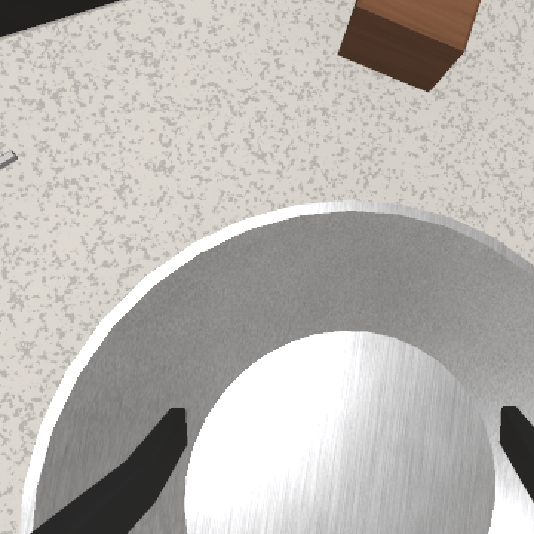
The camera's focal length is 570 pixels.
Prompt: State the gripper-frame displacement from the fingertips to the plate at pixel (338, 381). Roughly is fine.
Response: 0 in left / 0 in up / 1 in forward.

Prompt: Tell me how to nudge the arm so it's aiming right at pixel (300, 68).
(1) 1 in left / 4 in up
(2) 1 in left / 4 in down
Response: (1) 1 in left / 4 in up

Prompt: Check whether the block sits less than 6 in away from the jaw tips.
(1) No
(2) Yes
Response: (2) Yes

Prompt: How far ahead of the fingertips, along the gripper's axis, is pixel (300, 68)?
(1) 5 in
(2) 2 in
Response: (2) 2 in

